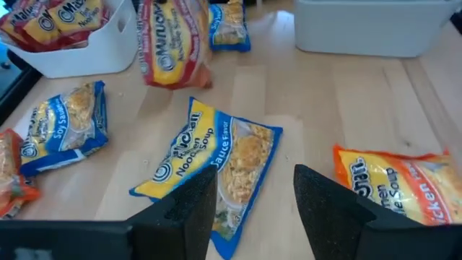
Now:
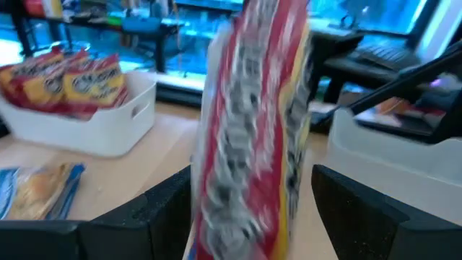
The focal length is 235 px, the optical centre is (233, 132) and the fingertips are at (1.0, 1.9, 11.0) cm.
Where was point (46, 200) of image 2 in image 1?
[87, 108]
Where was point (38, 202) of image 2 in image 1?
[83, 110]
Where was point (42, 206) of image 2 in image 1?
[86, 111]
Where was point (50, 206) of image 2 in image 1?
[91, 110]
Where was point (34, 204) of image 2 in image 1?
[82, 112]
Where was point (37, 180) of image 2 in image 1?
[75, 97]
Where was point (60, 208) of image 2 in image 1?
[99, 112]
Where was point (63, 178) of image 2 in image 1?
[91, 92]
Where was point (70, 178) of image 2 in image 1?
[96, 92]
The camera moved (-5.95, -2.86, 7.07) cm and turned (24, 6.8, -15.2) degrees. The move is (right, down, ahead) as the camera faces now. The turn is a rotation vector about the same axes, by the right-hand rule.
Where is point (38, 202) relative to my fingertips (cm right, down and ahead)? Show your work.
Same point in image 1: (83, 110)
Lens distortion: small
Without the rotation = (83, 110) rotated by (-24, -6.8, 15.2) degrees = (37, 164)
Disparity in y = 164 - 202 = -38 px
Pixels from centre = 164 - 132 = 32 px
Depth = (focal length * move down - pixels from centre * move ahead) / disparity = (235 * (-2.86) - 32 * 7.07) / (-38) = (-672.1 - 226.24) / (-38) = -898.34 / (-38) = 23.6 cm
Right of the camera ~ -19.9 cm
Down from the camera ~ 7.2 cm
From the fingertips = (right, down, depth) - fingertips = (-19.9, 7.2, 23.6) - (1.0, 1.9, 11.0) = (-20.9, 5.3, 12.6) cm
Would the fingertips close on that exact spot? no
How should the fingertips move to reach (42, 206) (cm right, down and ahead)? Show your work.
Same point in image 1: (86, 111)
Lens distortion: small
Without the rotation = (86, 111) rotated by (-24, -6.8, 15.2) degrees = (40, 166)
Disparity in y = 166 - 206 = -40 px
Pixels from centre = 166 - 132 = 34 px
Depth = (focal length * move down - pixels from centre * move ahead) / disparity = (235 * (-2.86) - 34 * 7.07) / (-40) = (-672.1 - 240.38) / (-40) = -912.48 / (-40) = 22.8 cm
Right of the camera ~ -18.8 cm
Down from the camera ~ 7.3 cm
From the fingertips = (right, down, depth) - fingertips = (-18.8, 7.3, 22.8) - (1.0, 1.9, 11.0) = (-19.8, 5.4, 11.8) cm
Would the fingertips close on that exact spot? no
